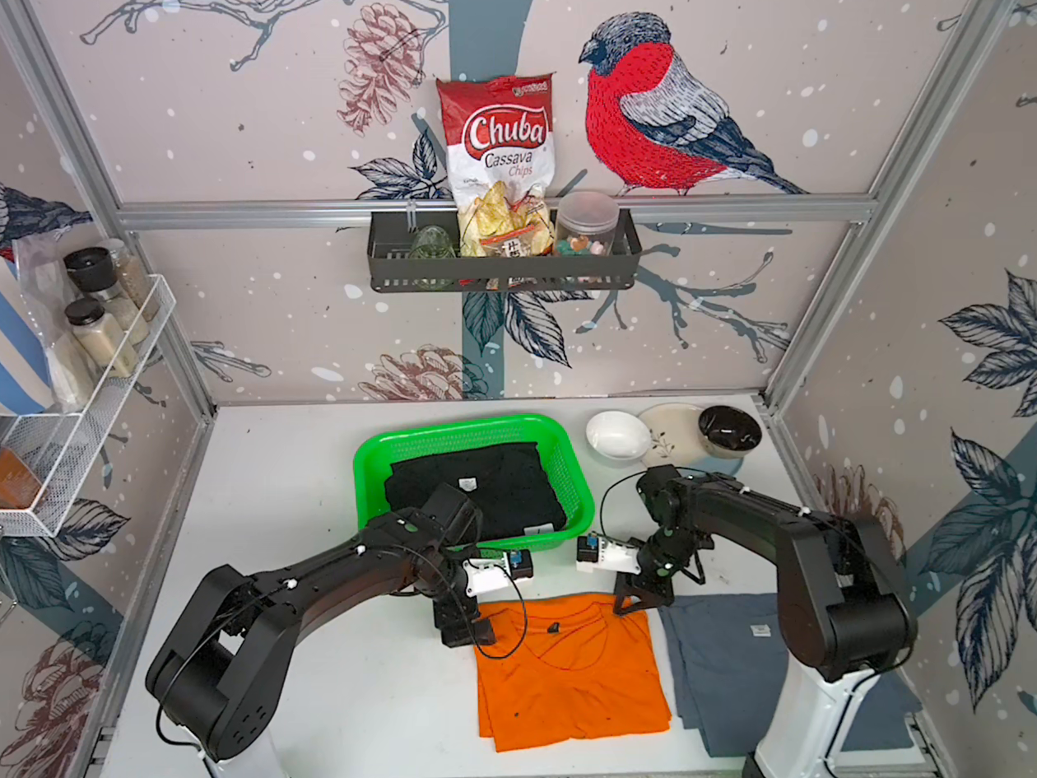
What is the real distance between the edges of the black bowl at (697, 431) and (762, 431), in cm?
12.3
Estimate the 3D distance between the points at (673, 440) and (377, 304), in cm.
62.4
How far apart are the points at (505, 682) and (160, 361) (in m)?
0.847
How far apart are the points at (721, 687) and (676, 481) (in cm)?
32.2
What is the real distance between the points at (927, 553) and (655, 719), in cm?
47.8
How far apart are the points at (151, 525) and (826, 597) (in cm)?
106.9
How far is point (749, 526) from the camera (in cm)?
63.6
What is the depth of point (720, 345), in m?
1.224
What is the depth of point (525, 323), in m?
1.178
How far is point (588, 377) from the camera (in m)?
1.257
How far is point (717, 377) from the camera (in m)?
1.270
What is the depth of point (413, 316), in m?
1.154
